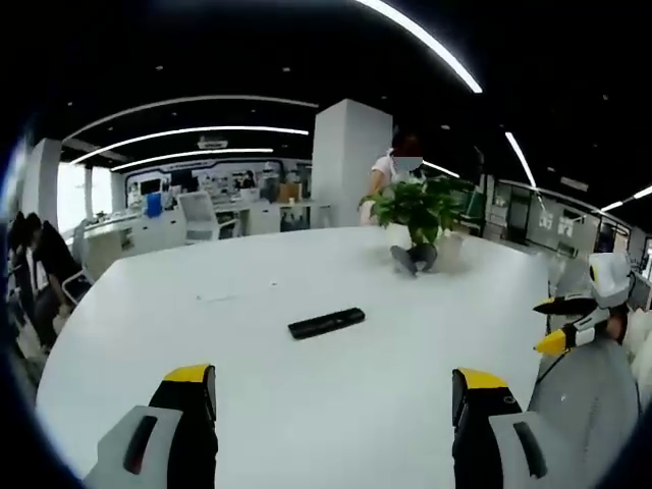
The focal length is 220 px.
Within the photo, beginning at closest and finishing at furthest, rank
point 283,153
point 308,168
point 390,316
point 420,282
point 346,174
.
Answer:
point 390,316 → point 420,282 → point 346,174 → point 283,153 → point 308,168

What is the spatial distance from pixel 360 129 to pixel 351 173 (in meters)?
0.74

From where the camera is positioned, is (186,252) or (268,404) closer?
(268,404)

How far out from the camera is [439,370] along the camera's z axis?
0.28 m

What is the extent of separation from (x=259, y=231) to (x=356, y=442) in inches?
105.36

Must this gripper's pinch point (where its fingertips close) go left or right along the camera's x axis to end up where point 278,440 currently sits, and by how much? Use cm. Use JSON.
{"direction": "left", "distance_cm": 6.3}

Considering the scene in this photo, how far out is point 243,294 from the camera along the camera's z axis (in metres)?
0.48

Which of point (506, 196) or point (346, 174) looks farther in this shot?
point (506, 196)

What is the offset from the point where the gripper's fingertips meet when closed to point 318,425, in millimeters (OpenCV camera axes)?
(-20, 140, 74)

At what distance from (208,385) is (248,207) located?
268.8cm

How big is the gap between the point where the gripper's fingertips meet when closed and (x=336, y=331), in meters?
0.26

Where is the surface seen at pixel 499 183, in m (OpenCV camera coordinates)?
(4.287, -2.072, 4.205)

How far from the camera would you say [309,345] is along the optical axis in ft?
1.10

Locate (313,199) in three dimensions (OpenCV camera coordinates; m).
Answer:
(-0.426, -1.117, 3.683)

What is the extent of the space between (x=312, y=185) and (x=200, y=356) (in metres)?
3.75

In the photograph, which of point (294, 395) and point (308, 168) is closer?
point (294, 395)

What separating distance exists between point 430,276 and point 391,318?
29.0cm

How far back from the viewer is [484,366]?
27.0cm

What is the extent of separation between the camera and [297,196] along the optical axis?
3.01 metres

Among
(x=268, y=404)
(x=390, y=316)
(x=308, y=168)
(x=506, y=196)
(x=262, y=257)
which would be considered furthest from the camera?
(x=308, y=168)

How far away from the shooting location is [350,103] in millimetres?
2588

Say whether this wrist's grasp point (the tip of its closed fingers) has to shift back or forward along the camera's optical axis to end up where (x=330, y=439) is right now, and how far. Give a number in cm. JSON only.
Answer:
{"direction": "forward", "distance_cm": 5.5}

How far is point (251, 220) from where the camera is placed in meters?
2.51

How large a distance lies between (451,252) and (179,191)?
5.45 meters

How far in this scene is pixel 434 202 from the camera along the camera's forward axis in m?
0.63

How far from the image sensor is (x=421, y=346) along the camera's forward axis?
335mm

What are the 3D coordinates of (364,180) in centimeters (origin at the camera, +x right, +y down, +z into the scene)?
(41.9, -127.0, 317.4)
